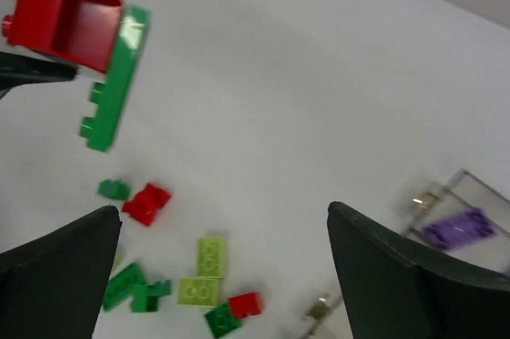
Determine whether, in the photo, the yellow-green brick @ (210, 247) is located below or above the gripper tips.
In the photo, the yellow-green brick @ (210, 247) is below the gripper tips.

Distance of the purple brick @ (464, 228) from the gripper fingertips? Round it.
33 centimetres away.

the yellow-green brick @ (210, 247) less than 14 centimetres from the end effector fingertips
no

